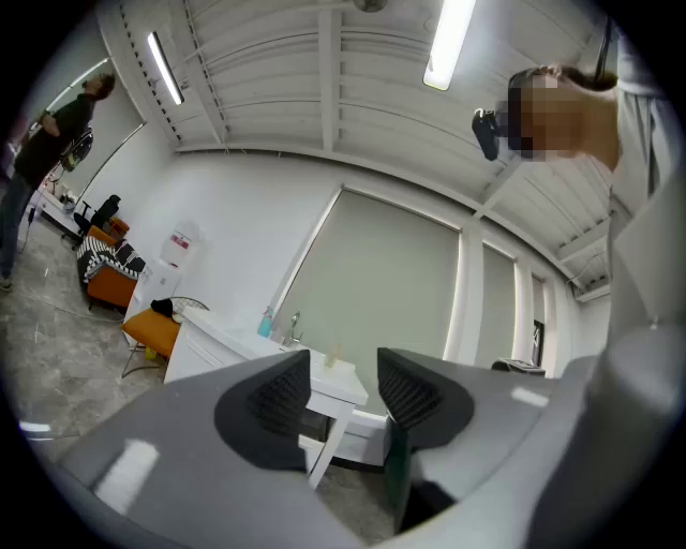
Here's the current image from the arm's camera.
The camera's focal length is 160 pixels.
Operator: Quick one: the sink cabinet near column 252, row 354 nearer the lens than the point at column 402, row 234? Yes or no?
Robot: yes
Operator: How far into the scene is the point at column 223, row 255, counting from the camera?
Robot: It's about 129.7 centimeters away.
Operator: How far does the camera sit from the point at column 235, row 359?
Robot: Around 60.9 centimeters.
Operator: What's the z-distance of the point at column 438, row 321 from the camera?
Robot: It's roughly 138.5 centimeters from the lens.
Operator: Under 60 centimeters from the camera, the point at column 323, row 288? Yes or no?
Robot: no
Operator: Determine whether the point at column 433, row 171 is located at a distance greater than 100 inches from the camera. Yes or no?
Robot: no
